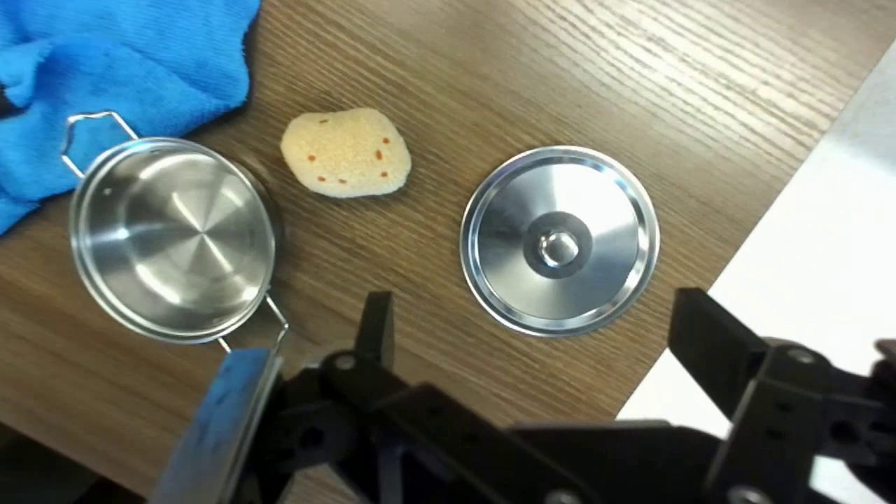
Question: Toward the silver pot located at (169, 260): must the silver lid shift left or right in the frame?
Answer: left

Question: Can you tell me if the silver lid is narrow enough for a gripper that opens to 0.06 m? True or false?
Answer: False.

